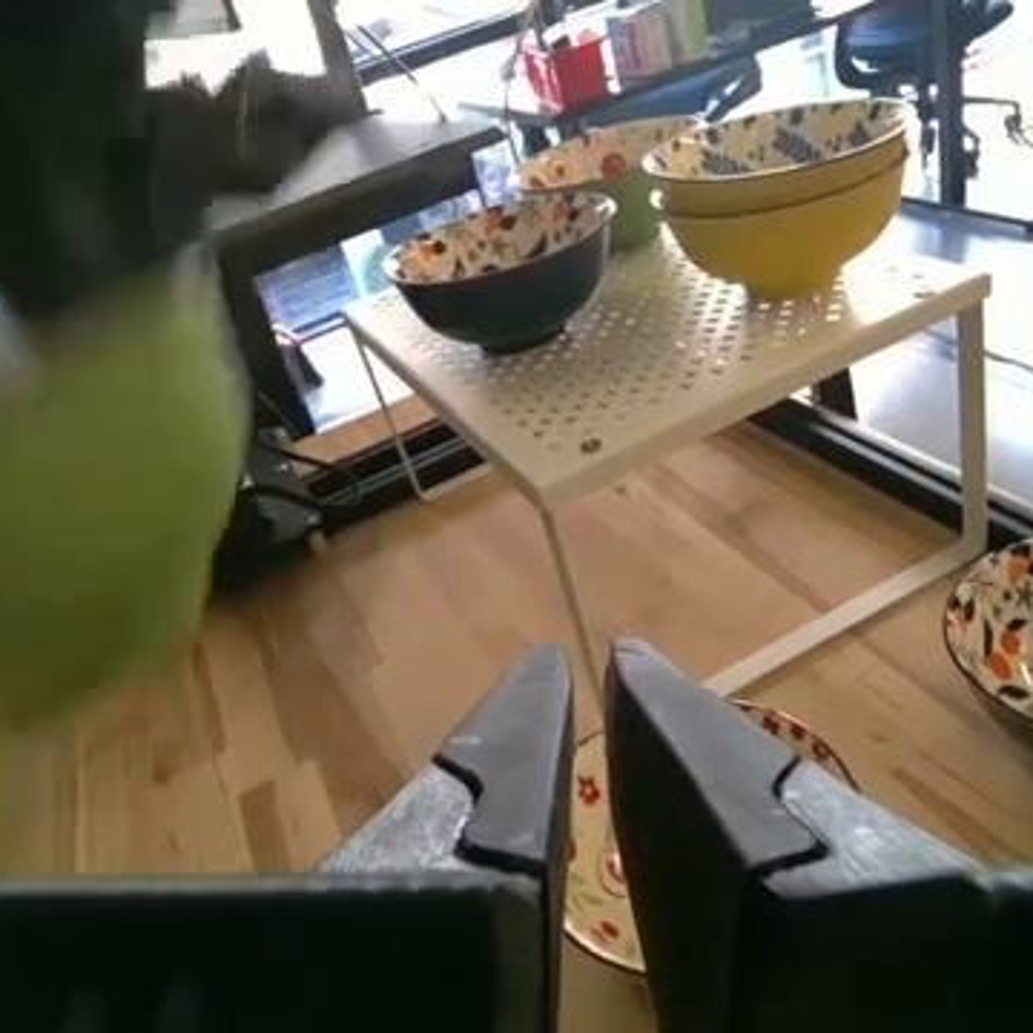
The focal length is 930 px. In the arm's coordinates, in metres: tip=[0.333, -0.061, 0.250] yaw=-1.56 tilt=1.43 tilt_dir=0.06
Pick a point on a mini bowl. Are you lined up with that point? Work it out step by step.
Mini bowl: pixel (598, 919)
Spot straight below the gripper: below the picture
Offset right in the picture: about -0.049 m
Offset up in the picture: about 0.154 m
Picture right, in the arm's axes = (cos(yaw), sin(yaw)) = (cos(-1.56), sin(-1.56)) = (0.011, -1.000)
Picture up, in the arm's axes = (-sin(yaw), cos(yaw)) = (1.000, 0.011)
Move = offset right * picture right + offset up * picture up = -0.049 * (0.011, -1.000) + 0.154 * (1.000, 0.011) = (0.153, 0.051) m
New position = tip + move = (0.333, -0.061) + (0.153, 0.051) = (0.486, -0.010) m
Distance to move = sqrt(0.153^2 + 0.051^2) = 0.161 m
Lined up (within 0.02 m)? 0.161 >= 0.02, so no
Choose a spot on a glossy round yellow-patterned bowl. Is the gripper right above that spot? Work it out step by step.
Glossy round yellow-patterned bowl: pixel (779, 248)
Spot straight below the gripper: below the picture
Offset right in the picture: about 0.096 m
Offset up in the picture: about 0.330 m
Picture right, in the arm's axes = (cos(yaw), sin(yaw)) = (cos(-1.56), sin(-1.56)) = (0.011, -1.000)
Picture up, in the arm's axes = (-sin(yaw), cos(yaw)) = (1.000, 0.011)
Move = offset right * picture right + offset up * picture up = 0.096 * (0.011, -1.000) + 0.330 * (1.000, 0.011) = (0.331, -0.092) m
New position = tip + move = (0.333, -0.061) + (0.331, -0.092) = (0.664, -0.153) m
Distance to move = sqrt(0.331^2 + (-0.092)^2) = 0.344 m
Lined up (within 0.02 m)? 0.344 >= 0.02, so no
